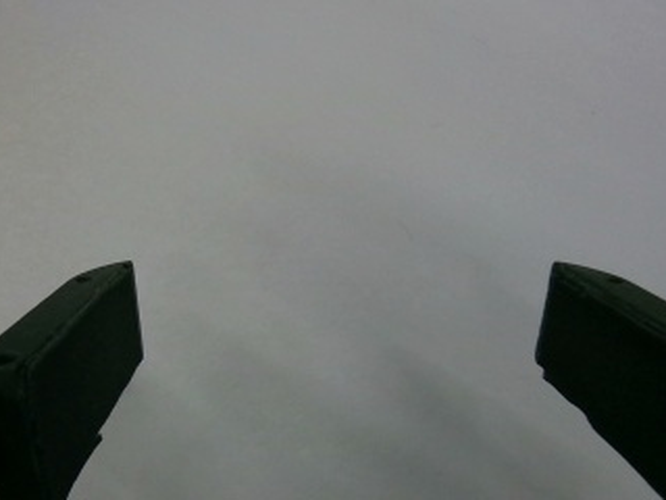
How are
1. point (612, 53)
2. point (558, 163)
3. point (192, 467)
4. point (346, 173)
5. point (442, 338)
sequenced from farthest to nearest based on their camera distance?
1. point (612, 53)
2. point (558, 163)
3. point (346, 173)
4. point (442, 338)
5. point (192, 467)

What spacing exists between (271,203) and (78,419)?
0.321ft

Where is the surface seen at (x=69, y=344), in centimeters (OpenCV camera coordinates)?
(-3.8, 1.4, 6.2)

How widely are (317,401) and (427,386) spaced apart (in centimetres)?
3.1

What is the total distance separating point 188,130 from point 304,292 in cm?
7.9

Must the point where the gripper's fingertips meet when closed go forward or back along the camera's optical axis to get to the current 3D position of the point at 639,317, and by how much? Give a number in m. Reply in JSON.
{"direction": "back", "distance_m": 0.041}

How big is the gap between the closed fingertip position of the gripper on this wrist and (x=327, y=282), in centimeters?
2.6

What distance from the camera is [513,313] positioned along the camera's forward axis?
5.61 inches

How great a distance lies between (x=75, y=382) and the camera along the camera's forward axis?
0.06 m

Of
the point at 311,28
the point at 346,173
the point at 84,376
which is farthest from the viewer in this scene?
the point at 311,28

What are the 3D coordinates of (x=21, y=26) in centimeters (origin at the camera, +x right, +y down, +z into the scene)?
(-13.3, -9.6, 18.2)

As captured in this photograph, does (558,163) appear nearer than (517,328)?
No

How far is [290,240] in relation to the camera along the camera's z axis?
14.4 cm

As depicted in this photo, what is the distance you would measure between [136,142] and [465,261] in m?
0.12

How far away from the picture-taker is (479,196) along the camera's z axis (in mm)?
168

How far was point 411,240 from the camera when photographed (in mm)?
152

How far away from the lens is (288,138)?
169 mm

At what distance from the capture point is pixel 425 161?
17.4cm

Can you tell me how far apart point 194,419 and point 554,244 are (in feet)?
0.42

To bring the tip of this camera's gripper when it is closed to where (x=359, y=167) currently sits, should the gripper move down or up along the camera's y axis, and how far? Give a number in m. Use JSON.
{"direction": "up", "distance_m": 0.036}

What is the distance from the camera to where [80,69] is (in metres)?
0.17

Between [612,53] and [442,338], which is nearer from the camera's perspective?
[442,338]

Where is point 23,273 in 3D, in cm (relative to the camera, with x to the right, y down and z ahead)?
(-8.9, 0.7, 12.3)

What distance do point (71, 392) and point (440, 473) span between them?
8.8 centimetres

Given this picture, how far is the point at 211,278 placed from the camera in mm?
132

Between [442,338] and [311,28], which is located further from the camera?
[311,28]

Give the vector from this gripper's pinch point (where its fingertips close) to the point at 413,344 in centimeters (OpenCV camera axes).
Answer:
(2.3, 2.1, 1.8)
